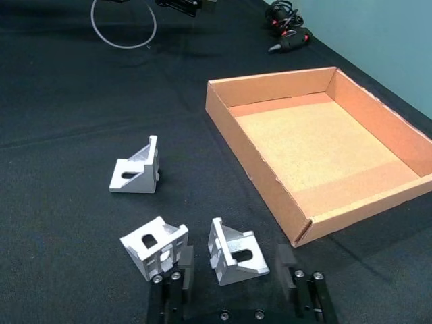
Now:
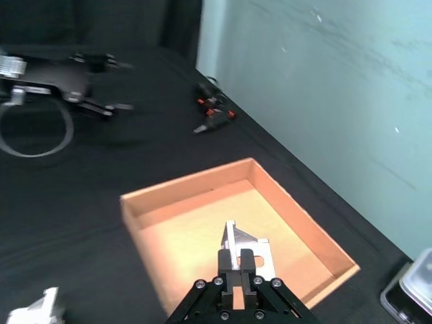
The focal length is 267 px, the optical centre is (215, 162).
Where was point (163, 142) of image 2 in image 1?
[238, 57]
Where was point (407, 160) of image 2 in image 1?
out of view
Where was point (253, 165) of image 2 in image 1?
[336, 73]
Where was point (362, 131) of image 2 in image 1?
out of view
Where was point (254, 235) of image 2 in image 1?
[335, 136]
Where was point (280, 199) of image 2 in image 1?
[365, 106]
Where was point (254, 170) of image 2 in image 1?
[337, 79]
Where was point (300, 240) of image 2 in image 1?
[385, 148]
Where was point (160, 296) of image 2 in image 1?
[247, 170]
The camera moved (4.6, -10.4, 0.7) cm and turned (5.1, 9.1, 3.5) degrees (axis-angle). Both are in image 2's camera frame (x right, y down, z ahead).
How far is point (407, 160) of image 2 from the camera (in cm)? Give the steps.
In image 1: out of view, so can't triangulate
Estimated depth ≈ 58.5 cm
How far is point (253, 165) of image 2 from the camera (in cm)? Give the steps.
In image 1: (336, 73)
Lens distortion: small
With the camera's turn undone = (336, 73) rotated by (-5.1, -9.1, -3.5) degrees = (281, 97)
Disparity in y = 97 - 165 = -68 px
Pixels from centre = 97 - 162 = -65 px
Depth = (focal length * move down - pixels from centre * move ahead) / disparity = (267 * (-10.4) - (-65) * 0.7) / (-68) = (-2776.8 - (-45.5)) / (-68) = -2731.3 / (-68) = 40.2 cm
